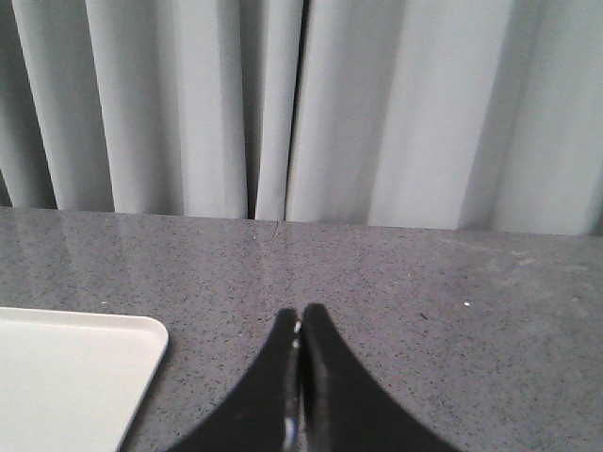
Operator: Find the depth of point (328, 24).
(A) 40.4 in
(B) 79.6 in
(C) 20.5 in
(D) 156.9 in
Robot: C
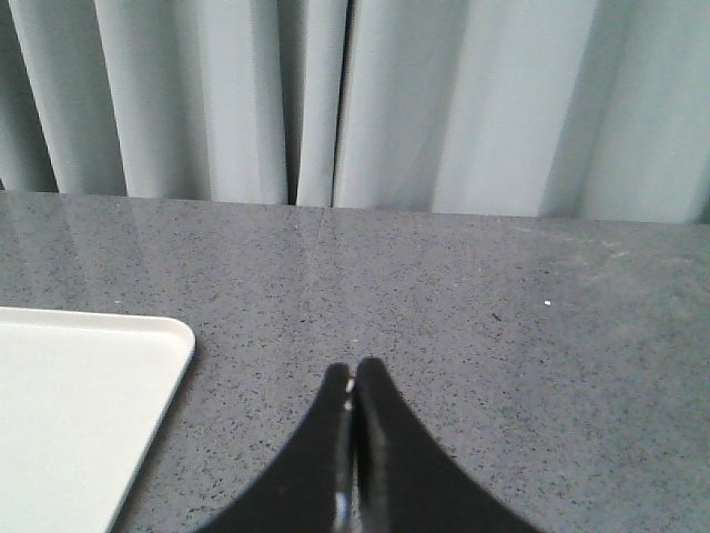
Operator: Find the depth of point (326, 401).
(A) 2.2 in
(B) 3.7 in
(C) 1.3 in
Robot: B
